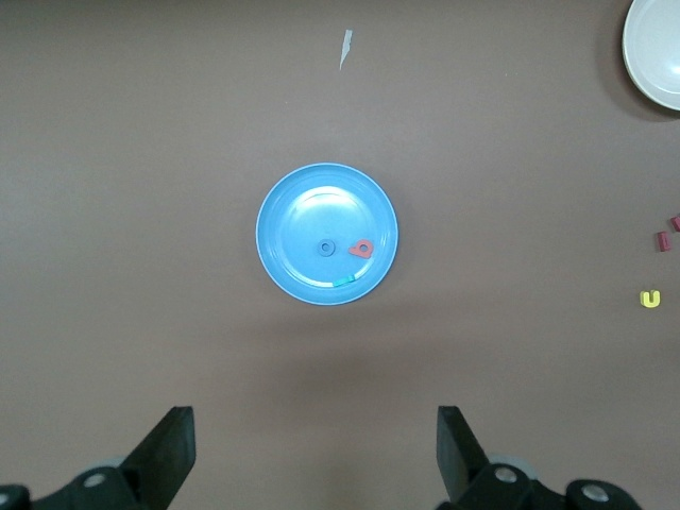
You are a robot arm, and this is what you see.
1. Forward gap along the approach axis between gripper tips and the blue plate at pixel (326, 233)?
That'd be 43.5 centimetres.
2. Seen from my wrist camera, is the blue plate above or below my line, and how far?
Move 6.2 centimetres up.
